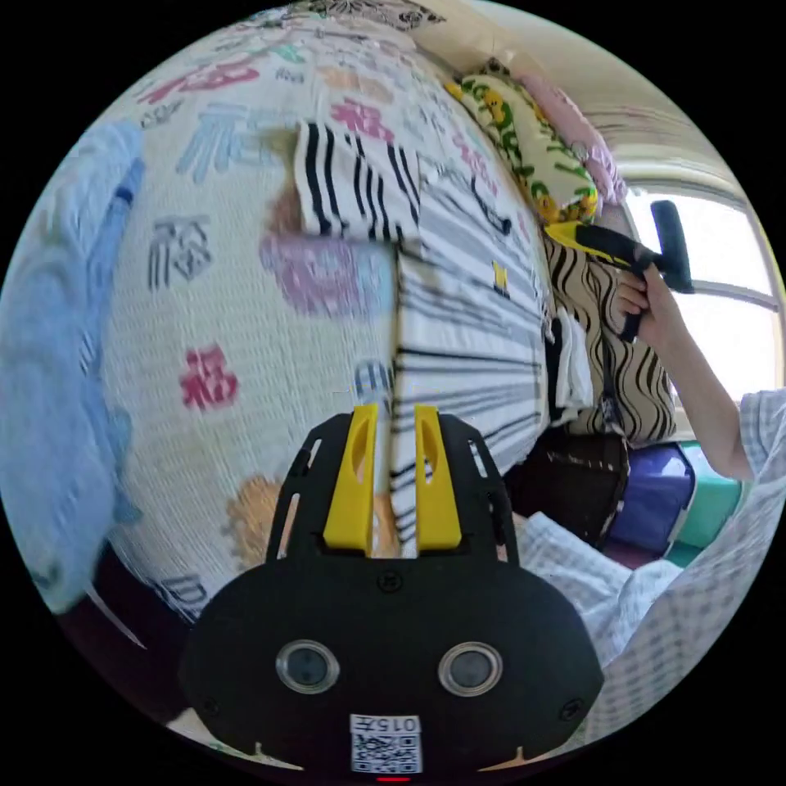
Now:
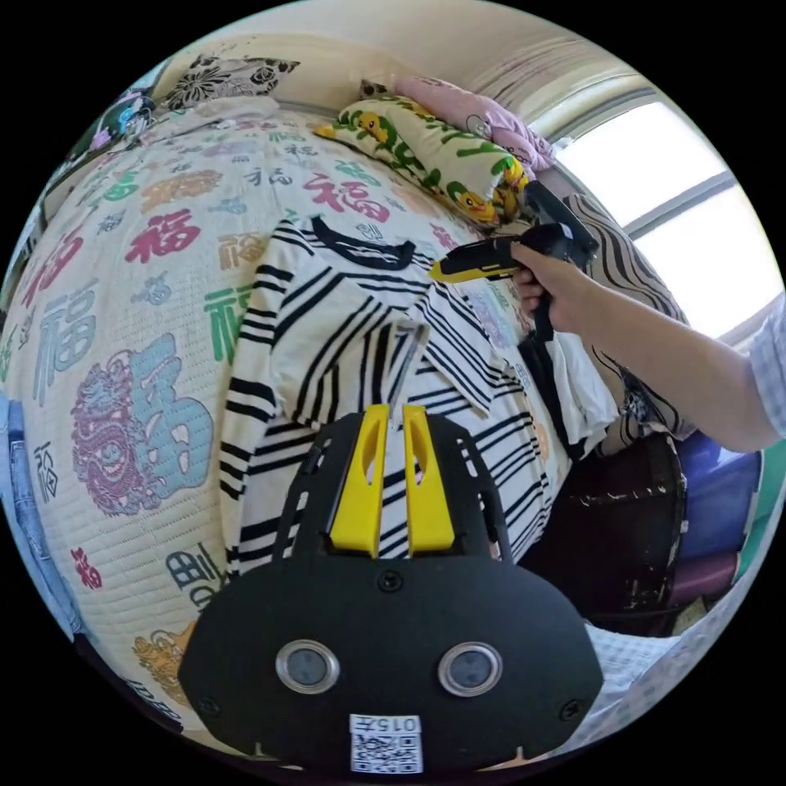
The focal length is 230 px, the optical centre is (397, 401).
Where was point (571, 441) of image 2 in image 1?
[557, 404]
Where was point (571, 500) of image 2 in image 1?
[540, 451]
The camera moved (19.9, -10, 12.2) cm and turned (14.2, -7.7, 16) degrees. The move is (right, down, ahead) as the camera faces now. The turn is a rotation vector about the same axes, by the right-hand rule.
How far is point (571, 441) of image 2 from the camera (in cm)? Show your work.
Same point in image 1: (557, 404)
Lens distortion: too large to triangulate
Depth: about 46.5 cm
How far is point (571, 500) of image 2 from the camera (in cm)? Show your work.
Same point in image 1: (540, 451)
Lens distortion: too large to triangulate
Depth: about 53.4 cm
